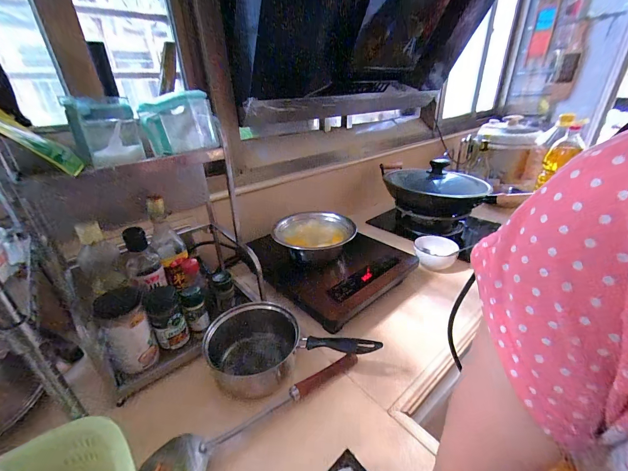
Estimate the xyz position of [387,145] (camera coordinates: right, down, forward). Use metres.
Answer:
(0.314, -0.381, 1.203)

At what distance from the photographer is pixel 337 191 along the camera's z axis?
103.5cm

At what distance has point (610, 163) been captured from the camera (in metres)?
0.135

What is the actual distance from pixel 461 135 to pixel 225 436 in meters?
1.637

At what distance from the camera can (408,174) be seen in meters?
1.028

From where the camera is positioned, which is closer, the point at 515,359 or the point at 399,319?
the point at 515,359

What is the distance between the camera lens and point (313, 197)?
0.999 metres

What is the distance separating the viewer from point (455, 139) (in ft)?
4.800

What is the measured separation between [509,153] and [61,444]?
5.198 feet

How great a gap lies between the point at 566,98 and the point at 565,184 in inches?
82.11

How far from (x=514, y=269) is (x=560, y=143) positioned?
3.944 feet

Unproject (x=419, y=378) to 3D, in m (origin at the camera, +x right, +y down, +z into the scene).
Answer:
(0.186, 0.251, 0.498)

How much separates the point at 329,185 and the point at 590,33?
164.1cm

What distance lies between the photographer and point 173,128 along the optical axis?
1.544 ft

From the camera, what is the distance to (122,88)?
0.686 meters

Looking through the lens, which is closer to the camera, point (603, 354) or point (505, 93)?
point (603, 354)

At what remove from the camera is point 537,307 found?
161 mm

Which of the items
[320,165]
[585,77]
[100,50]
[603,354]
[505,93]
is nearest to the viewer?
[603,354]

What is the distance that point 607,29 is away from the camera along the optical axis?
1404 millimetres

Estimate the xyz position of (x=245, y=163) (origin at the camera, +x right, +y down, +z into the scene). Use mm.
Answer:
(-195, -206, 807)

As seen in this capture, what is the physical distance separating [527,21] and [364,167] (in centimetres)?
145.0

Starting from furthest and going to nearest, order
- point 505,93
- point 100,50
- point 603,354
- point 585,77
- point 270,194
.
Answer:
point 505,93
point 585,77
point 270,194
point 100,50
point 603,354

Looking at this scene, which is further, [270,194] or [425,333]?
[270,194]
